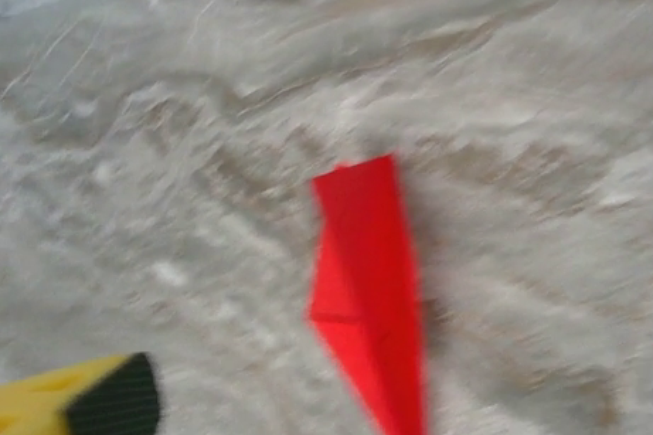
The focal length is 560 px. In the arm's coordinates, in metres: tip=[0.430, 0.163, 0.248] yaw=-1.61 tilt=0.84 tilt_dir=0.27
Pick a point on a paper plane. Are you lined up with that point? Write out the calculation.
Paper plane: at (370, 308)
Where the gripper would land if lowered straight down: (546, 366)
Gap right in the image ~ -0.094 m
Gap up in the image ~ 0.033 m
Image right, in the arm's axes = (cos(yaw), sin(yaw)) = (cos(-1.61), sin(-1.61)) = (-0.039, -0.999)
Image up, in the arm's axes = (-sin(yaw), cos(yaw)) = (0.999, -0.039)
Move = gap right * image right + gap up * image up = -0.094 * (-0.039, -0.999) + 0.033 * (0.999, -0.039) = (0.037, 0.093) m
Target = tip + move = (0.430, 0.163) + (0.037, 0.093) = (0.467, 0.256) m
Length of the move = sqrt(0.037**2 + 0.093**2) = 0.100 m
Lined up (within 0.02 m)? 0.100 >= 0.02, so no
